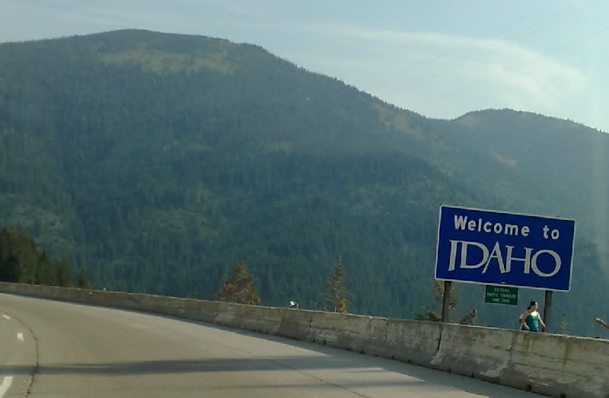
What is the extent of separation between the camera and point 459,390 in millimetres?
13391

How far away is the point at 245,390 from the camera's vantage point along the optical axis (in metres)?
12.5

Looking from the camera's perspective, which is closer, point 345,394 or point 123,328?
point 345,394

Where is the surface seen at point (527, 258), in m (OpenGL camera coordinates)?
(5.37, -1.43, -22.55)

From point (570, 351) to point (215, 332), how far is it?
566 inches

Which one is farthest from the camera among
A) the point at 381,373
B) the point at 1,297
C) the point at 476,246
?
the point at 1,297

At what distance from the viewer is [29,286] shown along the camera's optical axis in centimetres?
6122

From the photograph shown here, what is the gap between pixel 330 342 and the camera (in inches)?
872

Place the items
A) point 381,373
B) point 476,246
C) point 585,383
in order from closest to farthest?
point 585,383
point 381,373
point 476,246

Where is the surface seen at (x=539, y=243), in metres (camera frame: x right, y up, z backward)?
(5.67, -1.07, -22.67)

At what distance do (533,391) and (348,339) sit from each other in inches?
310

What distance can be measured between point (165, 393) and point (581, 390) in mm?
5417

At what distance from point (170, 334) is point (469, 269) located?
7.68 m

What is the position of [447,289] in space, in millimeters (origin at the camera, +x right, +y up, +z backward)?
(3326, -2111, -21875)

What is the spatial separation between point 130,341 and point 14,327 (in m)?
5.21

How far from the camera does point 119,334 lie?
901 inches

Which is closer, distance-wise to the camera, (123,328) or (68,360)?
(68,360)

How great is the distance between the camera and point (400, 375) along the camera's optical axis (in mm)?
15367

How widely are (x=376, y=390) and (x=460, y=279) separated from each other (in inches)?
381

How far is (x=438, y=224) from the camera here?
879 inches

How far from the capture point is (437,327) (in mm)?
17141

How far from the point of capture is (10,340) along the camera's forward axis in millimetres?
19953
